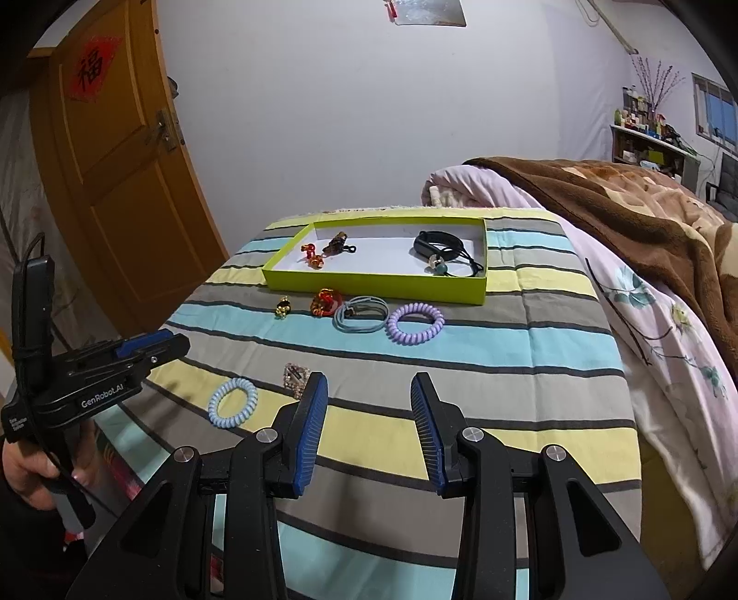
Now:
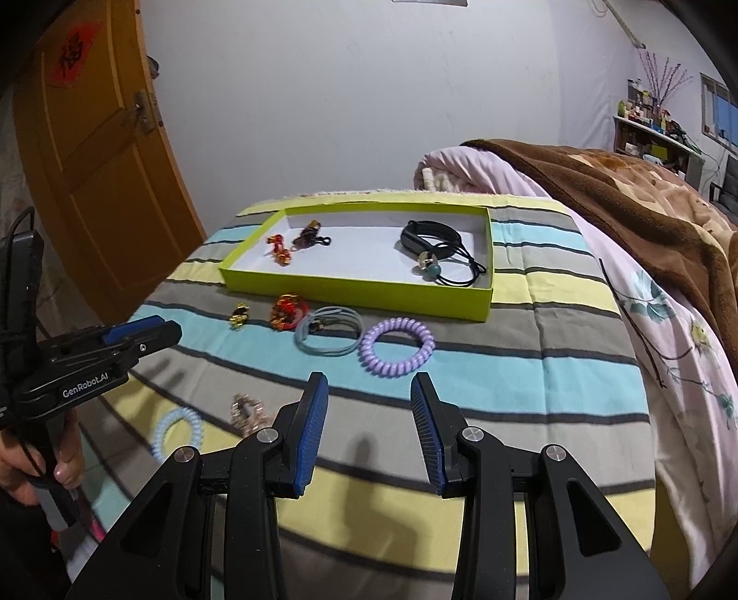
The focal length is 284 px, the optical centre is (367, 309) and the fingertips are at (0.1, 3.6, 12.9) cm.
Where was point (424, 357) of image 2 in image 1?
[436, 329]
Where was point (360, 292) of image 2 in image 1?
[384, 286]
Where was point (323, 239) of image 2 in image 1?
[349, 247]
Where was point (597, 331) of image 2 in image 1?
[574, 309]
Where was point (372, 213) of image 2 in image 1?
[389, 225]
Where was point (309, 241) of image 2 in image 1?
[337, 249]
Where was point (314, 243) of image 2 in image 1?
[341, 251]
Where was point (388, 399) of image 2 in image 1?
[411, 359]
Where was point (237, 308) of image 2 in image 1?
[281, 301]
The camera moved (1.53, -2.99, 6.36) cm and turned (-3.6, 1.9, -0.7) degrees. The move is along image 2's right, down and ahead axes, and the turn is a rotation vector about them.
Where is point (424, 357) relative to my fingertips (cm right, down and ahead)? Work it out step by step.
Match in image 1: (436, 329)
Lens distortion: small
With the camera's turn undone = (436, 329) rotated by (3.6, -1.9, 0.7) degrees = (426, 312)
Parallax in y = 312 - 357 = -45 px
Pixels from centre = 312 - 309 = 3 px
Depth = (focal length · move down - pixels from centre · move ahead) / parallax = (284 · (-2.99) - 3 · 6.36) / (-45) = (-849.16 - 19.08) / (-45) = -868.24 / (-45) = 19.3 cm
Right of the camera = (x - centre x) · depth / focal length = (424 - 367) · 19.3 / 284 = 3.9 cm
Down from the camera = (y - centre y) · depth / focal length = (357 - 309) · 19.3 / 284 = 3.3 cm
Offset = (right, down, depth) - fingertips = (3.9, 3.3, 19.3) - (0.1, 3.6, 12.9) = (3.8, -0.3, 6.4) cm
Would closing now pinch that exact spot? no
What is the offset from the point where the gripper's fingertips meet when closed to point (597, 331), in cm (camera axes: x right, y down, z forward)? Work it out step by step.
Match in image 1: (574, 309)
Lens distortion: too large to triangulate
Depth by eye ≈ 17.5 cm
Right of the camera ≈ 18.8 cm
Down from the camera ≈ 1.7 cm
Offset = (right, down, depth) - fingertips = (18.8, 1.7, 17.5) - (0.1, 3.6, 12.9) = (18.7, -1.9, 4.6) cm
Would closing now pinch that exact spot? no
